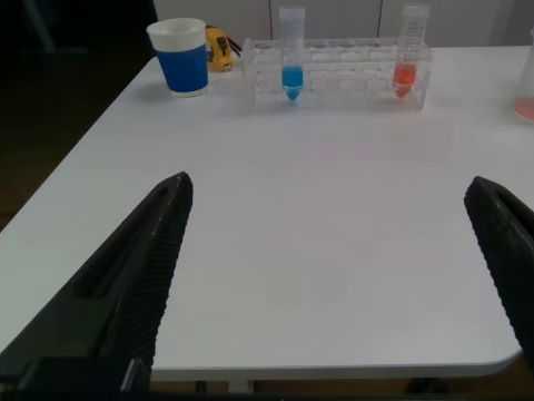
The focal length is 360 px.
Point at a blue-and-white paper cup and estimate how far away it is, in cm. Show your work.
Pixel: (176, 33)
Edges: (158, 58), (206, 56)
Span in pixels = √((206 - 158)² + (58 - 56)²) = 48 px
True span ≈ 6.4 cm
Distance = focal length × true span / span in pixels = 360 × 6.4 / 48 = 48.0 cm
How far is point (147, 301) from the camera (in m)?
0.079
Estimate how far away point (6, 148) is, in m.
1.873
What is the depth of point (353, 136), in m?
0.430
